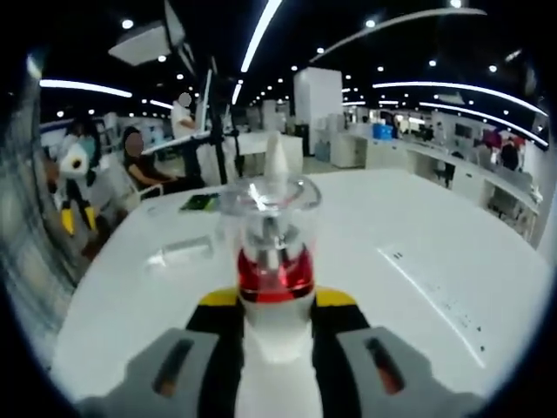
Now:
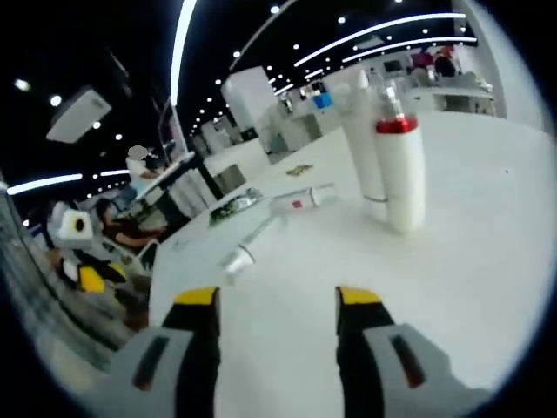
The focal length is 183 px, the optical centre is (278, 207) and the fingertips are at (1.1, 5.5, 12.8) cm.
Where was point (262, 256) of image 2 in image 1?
[177, 266]
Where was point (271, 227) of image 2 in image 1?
[194, 248]
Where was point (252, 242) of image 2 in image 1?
[173, 252]
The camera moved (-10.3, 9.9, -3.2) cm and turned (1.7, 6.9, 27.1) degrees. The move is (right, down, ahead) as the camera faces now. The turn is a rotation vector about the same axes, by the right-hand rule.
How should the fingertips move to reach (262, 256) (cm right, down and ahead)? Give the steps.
In image 1: (177, 266)
Lens distortion: too large to triangulate
Depth ≈ 25.8 cm
Right of the camera ≈ -2.4 cm
Down from the camera ≈ 7.1 cm
From the fingertips = (right, down, depth) - fingertips = (-2.4, 7.1, 25.8) - (1.1, 5.5, 12.8) = (-3.5, 1.6, 13.0) cm
Would the fingertips close on that exact spot? no
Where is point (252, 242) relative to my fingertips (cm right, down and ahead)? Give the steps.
In image 1: (173, 252)
Lens distortion: too large to triangulate
Depth ≈ 25.0 cm
Right of the camera = (x - centre x) * depth / focal length = (252 - 278) * 25.0 / 183 = -3.6 cm
Down from the camera = (y - centre y) * depth / focal length = (242 - 207) * 25.0 / 183 = 4.8 cm
From the fingertips = (right, down, depth) - fingertips = (-3.6, 4.8, 25.0) - (1.1, 5.5, 12.8) = (-4.7, -0.7, 12.2) cm
Would the fingertips close on that exact spot? no
